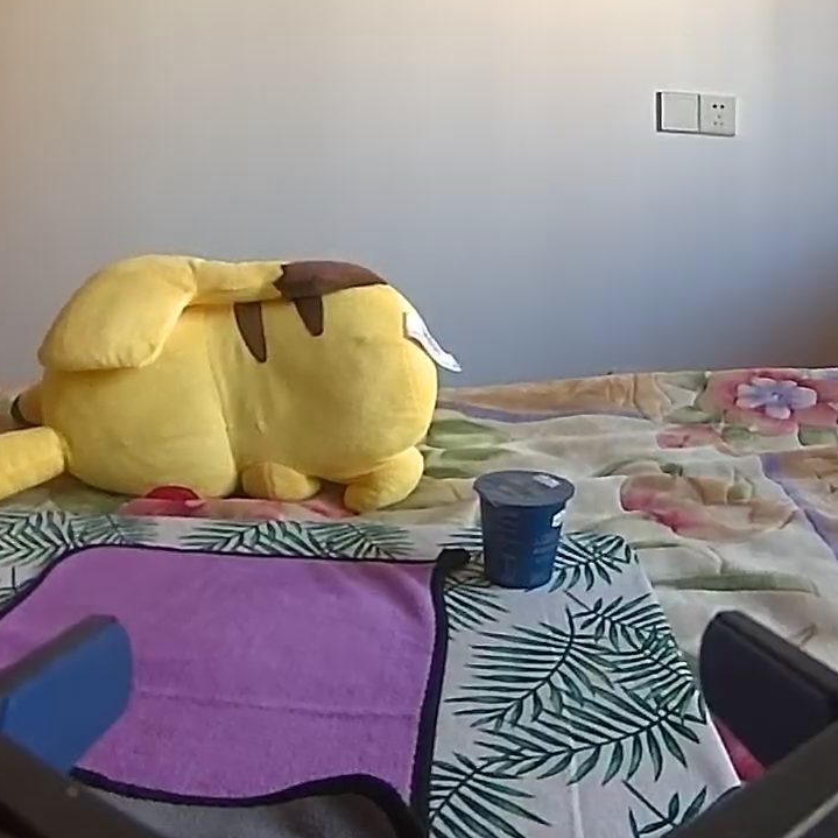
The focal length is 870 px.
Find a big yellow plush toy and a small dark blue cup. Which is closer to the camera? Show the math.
Big yellow plush toy: pixel (276, 382), depth: about 76.6 cm
Small dark blue cup: pixel (522, 502), depth: about 56.2 cm
Depths: 56.2 < 76.6
Closer: small dark blue cup
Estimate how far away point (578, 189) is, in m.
1.694
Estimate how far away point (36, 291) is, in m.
1.815
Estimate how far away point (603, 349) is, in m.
1.785
